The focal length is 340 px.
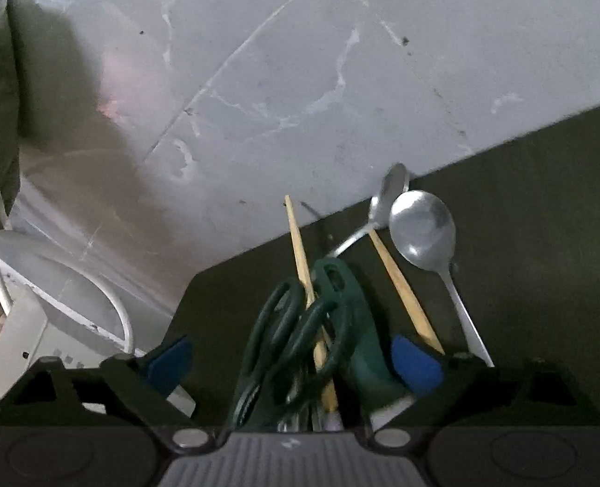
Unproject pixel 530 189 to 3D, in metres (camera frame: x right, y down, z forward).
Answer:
(0.118, -0.028, 0.146)

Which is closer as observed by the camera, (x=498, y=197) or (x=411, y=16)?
(x=411, y=16)

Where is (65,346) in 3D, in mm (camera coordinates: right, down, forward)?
(-154, 67, 181)

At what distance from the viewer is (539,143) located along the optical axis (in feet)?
0.506

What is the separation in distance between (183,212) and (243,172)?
10.0cm

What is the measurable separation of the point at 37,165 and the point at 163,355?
15.03 inches

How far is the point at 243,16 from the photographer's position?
15.9 centimetres

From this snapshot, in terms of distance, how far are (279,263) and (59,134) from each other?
0.257 meters

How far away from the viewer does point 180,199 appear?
31.1 cm

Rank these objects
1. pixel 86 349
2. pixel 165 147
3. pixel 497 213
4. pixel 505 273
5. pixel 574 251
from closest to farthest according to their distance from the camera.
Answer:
1. pixel 574 251
2. pixel 505 273
3. pixel 497 213
4. pixel 86 349
5. pixel 165 147

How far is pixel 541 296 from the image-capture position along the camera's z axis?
116mm

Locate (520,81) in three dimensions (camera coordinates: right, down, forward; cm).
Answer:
(12.1, -8.9, 14.4)

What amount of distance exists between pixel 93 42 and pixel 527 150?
291mm

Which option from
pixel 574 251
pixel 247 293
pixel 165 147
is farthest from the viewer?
pixel 247 293

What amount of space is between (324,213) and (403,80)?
13.1 cm

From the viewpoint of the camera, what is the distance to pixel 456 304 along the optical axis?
145 millimetres

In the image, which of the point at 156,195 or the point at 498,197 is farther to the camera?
the point at 156,195

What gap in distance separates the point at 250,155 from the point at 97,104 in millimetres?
140

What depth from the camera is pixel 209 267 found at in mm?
396

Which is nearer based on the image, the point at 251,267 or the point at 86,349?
the point at 86,349

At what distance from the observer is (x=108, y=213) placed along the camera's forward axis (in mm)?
369

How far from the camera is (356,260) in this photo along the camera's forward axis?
216mm

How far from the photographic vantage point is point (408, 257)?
0.586ft
